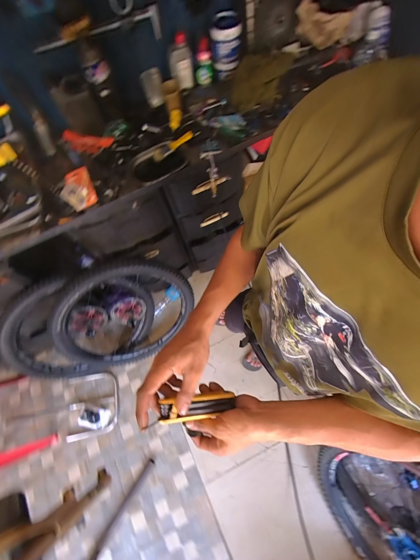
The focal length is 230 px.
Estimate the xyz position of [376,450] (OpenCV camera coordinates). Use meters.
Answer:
(0.237, 0.244, 0.322)

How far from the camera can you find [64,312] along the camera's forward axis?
3.034 feet

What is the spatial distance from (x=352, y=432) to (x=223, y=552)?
4.355 ft

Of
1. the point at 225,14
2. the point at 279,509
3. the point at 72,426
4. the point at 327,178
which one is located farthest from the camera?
the point at 72,426

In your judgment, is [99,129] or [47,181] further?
[99,129]

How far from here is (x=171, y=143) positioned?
79.8 centimetres

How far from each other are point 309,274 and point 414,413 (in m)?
0.152

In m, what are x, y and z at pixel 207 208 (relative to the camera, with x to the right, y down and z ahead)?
(-0.009, -0.323, 1.020)

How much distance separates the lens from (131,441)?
4.178 feet

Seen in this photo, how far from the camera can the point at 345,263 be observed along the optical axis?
0.203 metres

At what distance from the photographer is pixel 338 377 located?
10.96 inches

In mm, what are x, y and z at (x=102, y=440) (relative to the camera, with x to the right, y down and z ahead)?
(-615, 922, 1295)

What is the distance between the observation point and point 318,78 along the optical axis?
809 millimetres

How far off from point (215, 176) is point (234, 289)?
22.26 inches

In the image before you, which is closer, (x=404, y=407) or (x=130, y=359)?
(x=404, y=407)

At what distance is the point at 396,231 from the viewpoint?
0.163 metres

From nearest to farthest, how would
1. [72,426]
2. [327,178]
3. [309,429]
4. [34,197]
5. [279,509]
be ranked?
[327,178]
[309,429]
[34,197]
[279,509]
[72,426]

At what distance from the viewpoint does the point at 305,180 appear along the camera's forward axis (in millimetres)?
225

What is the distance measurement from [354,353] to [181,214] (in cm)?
87.3

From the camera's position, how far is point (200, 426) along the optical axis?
1.195 feet

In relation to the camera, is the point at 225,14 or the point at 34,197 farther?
the point at 225,14

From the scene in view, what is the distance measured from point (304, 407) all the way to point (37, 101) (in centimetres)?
117.2

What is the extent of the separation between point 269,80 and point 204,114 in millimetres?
249
